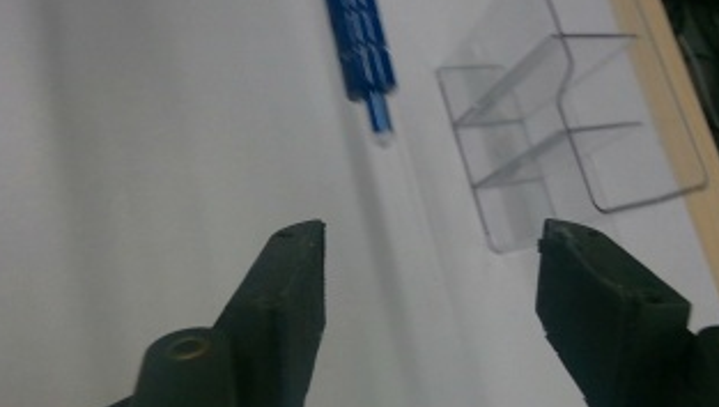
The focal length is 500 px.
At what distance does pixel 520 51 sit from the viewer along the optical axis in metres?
0.247

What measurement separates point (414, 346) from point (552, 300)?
178mm

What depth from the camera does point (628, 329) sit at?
6.9cm

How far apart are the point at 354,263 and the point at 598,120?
0.504 feet

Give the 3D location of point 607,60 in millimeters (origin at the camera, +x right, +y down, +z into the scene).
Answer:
(132, -76, 262)

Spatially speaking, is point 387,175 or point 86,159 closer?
point 86,159

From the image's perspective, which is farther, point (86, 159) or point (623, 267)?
point (86, 159)

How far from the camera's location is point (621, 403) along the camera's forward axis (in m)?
0.072

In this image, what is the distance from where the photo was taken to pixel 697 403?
0.205 ft

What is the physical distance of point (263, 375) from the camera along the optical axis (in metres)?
0.073

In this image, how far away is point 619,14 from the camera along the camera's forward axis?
25.5cm

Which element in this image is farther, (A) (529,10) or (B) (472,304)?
(B) (472,304)

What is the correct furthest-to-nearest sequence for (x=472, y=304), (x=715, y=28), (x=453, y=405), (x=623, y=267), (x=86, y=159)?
1. (x=715, y=28)
2. (x=472, y=304)
3. (x=453, y=405)
4. (x=86, y=159)
5. (x=623, y=267)

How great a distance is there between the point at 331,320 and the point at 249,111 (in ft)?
0.389

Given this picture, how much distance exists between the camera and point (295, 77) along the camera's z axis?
28.7 centimetres

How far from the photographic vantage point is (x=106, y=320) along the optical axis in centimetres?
21.8

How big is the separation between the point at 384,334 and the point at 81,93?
189 mm

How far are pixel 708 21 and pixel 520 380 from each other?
6.052 ft

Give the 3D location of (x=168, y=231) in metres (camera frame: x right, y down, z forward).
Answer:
(-0.089, 0.013, 0.238)

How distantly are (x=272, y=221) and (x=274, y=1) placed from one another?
0.133 m

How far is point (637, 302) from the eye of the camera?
69 mm

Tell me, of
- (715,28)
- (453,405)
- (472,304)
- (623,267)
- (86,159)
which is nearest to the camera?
(623,267)

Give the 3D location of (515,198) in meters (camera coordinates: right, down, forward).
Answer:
(0.084, -0.002, 0.264)
